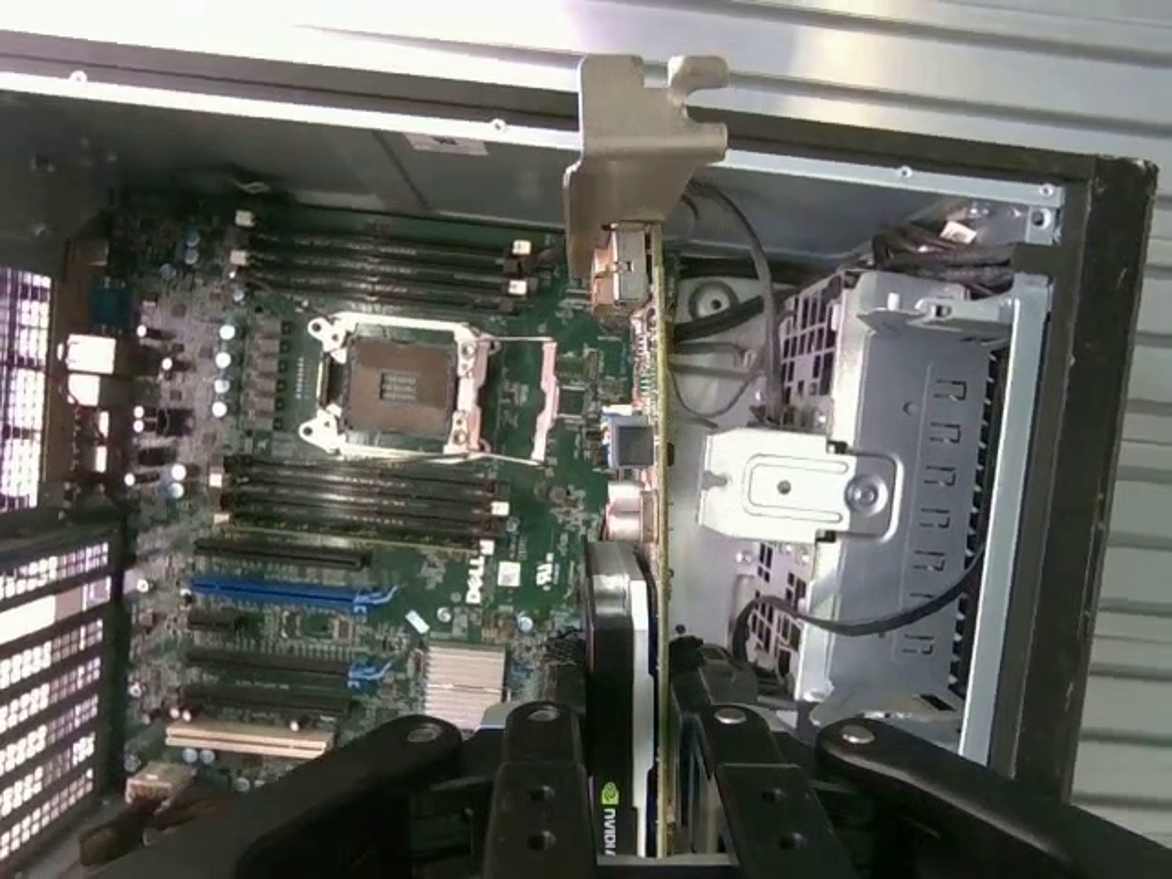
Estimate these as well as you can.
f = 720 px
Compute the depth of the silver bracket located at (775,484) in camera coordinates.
about 0.314 m
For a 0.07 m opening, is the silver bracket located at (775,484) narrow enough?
yep
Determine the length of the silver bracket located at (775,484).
about 0.084 m
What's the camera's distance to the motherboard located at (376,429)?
about 0.387 m
